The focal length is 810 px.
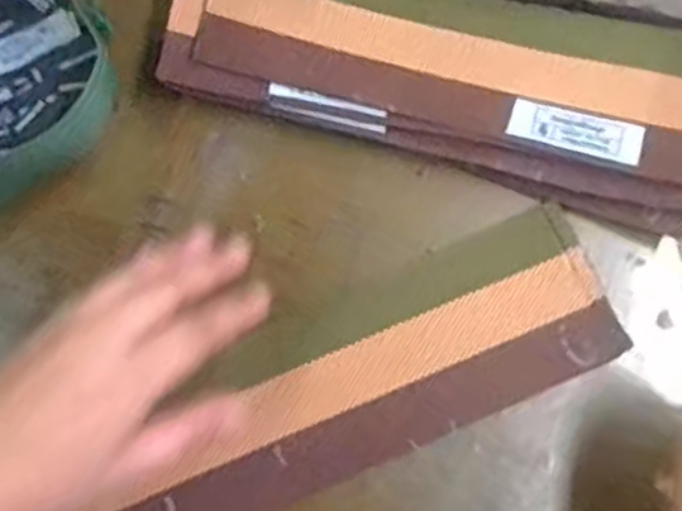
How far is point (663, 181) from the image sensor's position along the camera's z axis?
38.9 centimetres

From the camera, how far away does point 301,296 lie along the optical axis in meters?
0.405

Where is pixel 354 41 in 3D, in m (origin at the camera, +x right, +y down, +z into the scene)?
(0.007, -0.109, 0.406)

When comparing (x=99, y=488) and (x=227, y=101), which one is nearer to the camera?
(x=99, y=488)

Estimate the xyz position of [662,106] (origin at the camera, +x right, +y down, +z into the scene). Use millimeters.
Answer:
(150, -70, 392)

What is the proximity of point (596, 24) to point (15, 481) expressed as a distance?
1.083 ft

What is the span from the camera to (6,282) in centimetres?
42.5

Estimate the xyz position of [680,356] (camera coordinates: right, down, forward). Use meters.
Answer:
(0.152, 0.045, 0.388)

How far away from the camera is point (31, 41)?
41.2cm

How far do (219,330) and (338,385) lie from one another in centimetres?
7.2

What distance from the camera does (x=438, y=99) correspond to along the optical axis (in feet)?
1.310

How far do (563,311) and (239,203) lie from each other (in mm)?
163

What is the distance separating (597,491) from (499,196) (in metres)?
0.138

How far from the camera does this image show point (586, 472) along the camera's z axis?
37.7 cm

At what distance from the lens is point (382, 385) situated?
15.17 inches

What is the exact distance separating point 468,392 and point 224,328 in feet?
0.397

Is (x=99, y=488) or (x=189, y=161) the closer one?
(x=99, y=488)

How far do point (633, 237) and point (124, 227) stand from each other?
252mm

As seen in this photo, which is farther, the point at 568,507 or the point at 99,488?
the point at 568,507

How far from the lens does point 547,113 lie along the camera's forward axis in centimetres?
39.5

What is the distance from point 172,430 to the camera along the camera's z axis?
0.332 meters
